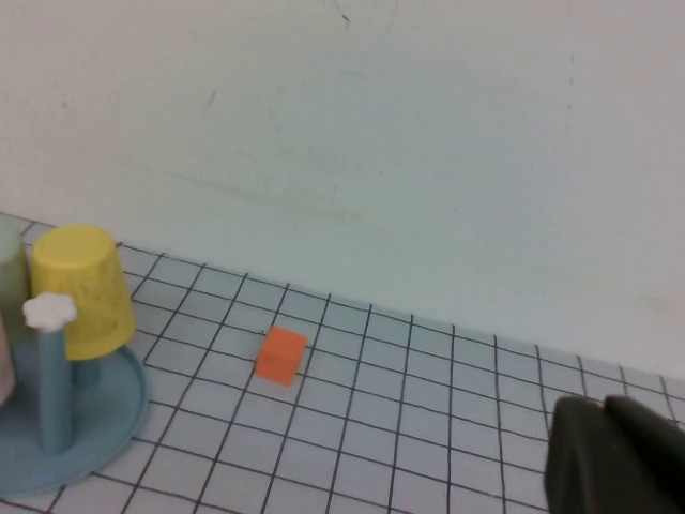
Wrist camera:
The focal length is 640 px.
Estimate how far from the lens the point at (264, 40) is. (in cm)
About 59.7 centimeters
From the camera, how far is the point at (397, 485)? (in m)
About 0.549 meters
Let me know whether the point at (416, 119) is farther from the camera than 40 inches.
Nope
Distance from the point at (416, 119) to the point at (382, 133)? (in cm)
About 3.6 centimeters
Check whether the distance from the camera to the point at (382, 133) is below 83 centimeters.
Yep
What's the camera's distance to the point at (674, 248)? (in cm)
About 66.1 centimeters
